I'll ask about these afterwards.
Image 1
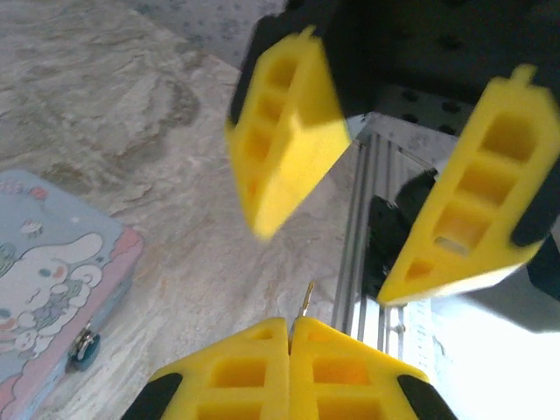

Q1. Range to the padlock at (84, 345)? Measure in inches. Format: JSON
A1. {"answer_in": 10.3}

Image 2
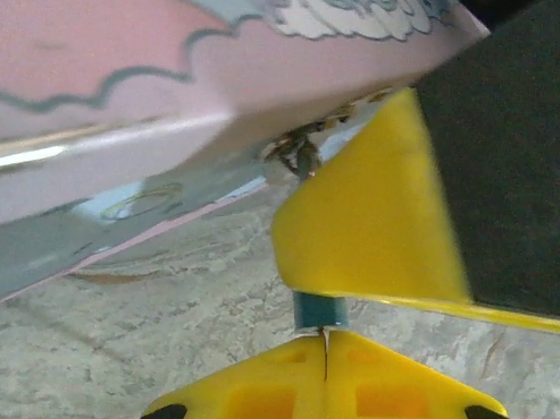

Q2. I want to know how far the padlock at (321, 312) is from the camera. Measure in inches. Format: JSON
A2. {"answer_in": 3.4}

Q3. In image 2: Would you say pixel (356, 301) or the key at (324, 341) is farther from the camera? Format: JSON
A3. {"answer": "pixel (356, 301)"}

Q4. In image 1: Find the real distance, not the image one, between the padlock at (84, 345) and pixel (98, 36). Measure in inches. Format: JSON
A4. {"answer_in": 19.5}

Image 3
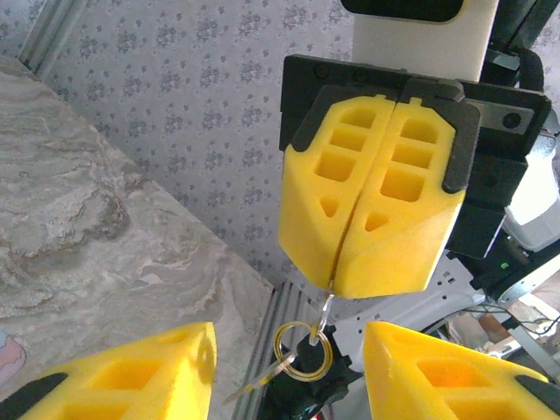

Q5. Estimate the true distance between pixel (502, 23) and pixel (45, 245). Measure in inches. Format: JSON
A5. {"answer_in": 20.1}

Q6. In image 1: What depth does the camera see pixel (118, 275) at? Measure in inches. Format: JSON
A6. {"answer_in": 10.6}

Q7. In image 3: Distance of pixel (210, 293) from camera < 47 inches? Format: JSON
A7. {"answer": true}

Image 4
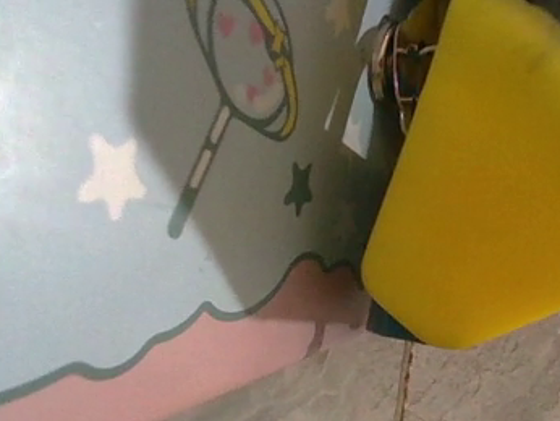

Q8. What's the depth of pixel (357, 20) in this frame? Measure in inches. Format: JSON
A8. {"answer_in": 3.1}

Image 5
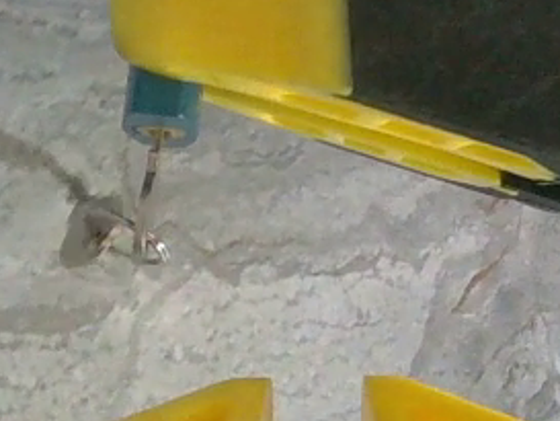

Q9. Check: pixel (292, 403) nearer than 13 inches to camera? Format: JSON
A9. {"answer": true}

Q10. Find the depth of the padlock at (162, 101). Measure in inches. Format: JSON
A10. {"answer_in": 4.5}

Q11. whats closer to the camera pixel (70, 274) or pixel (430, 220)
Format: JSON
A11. {"answer": "pixel (70, 274)"}

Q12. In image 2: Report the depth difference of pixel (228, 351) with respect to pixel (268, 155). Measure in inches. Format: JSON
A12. {"answer_in": 1.3}

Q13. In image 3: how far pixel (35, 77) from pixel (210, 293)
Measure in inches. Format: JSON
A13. {"answer_in": 21.8}

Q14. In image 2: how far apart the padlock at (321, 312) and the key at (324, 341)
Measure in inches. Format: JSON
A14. {"answer_in": 0.2}

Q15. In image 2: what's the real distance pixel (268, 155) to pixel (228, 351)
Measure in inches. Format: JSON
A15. {"answer_in": 2.6}

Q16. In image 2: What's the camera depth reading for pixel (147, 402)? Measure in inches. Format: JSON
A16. {"answer_in": 4.6}

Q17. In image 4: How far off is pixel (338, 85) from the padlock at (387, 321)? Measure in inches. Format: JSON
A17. {"answer_in": 1.2}

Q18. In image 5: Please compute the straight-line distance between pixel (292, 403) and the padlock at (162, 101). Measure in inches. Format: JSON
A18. {"answer_in": 3.7}

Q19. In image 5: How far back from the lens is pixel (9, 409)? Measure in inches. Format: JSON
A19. {"answer_in": 5.4}

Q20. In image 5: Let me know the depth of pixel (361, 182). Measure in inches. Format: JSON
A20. {"answer_in": 8.6}

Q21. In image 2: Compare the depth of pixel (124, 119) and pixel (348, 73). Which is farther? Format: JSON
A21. {"answer": "pixel (348, 73)"}

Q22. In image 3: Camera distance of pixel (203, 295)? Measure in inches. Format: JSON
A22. {"answer_in": 23.3}

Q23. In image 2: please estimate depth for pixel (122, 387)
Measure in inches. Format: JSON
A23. {"answer_in": 4.6}

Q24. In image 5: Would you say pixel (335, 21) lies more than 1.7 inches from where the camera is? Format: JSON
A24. {"answer": true}

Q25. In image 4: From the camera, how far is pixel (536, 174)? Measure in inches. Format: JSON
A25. {"answer_in": 2.2}

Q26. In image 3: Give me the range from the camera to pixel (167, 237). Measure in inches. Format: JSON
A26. {"answer_in": 24.8}

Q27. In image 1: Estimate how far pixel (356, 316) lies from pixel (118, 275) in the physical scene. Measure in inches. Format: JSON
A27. {"answer_in": 11.8}

